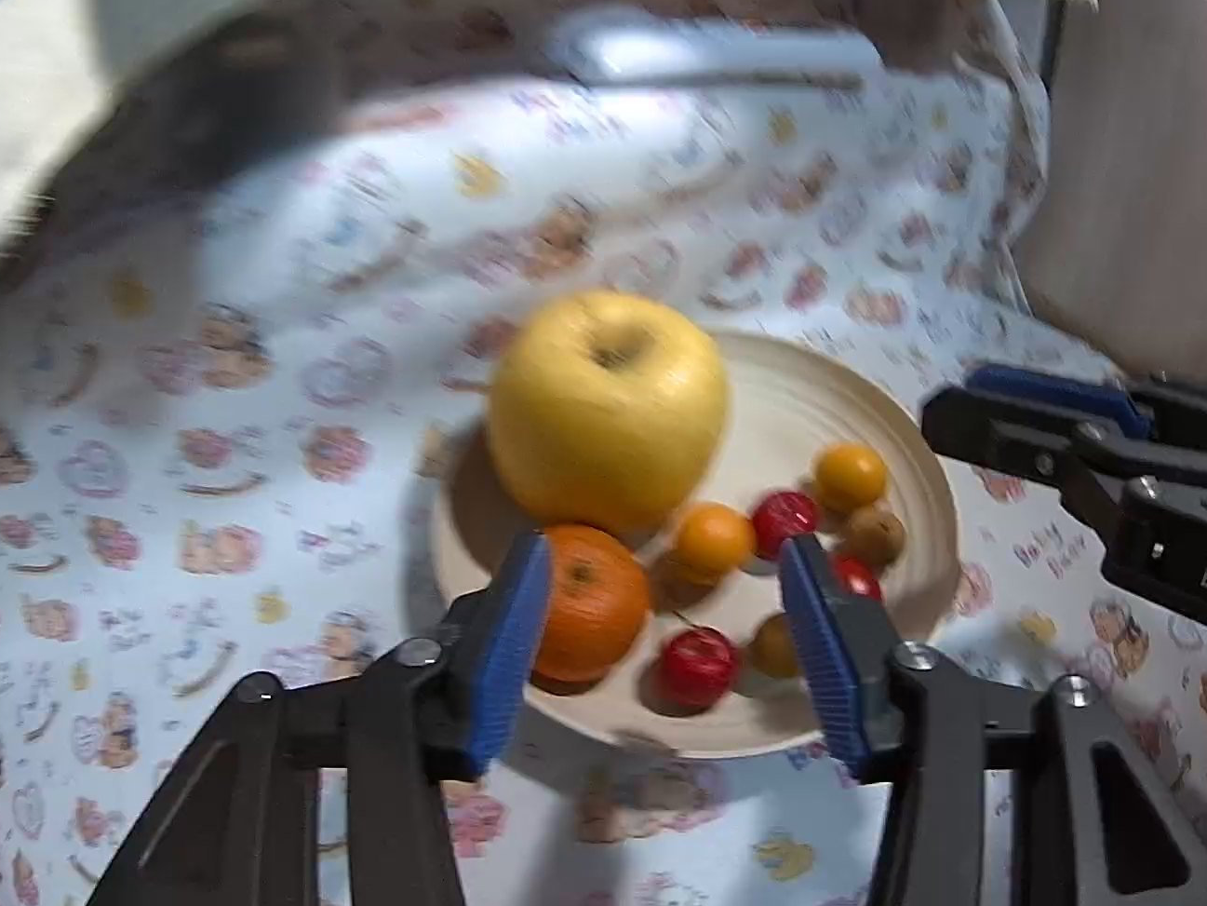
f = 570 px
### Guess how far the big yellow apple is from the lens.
Approximately 17.2 cm

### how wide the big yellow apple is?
Approximately 7.8 cm

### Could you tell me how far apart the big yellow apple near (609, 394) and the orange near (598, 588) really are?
Approximately 5.8 cm

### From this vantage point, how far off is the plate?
Approximately 26.6 cm

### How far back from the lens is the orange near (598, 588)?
Approximately 16.0 cm

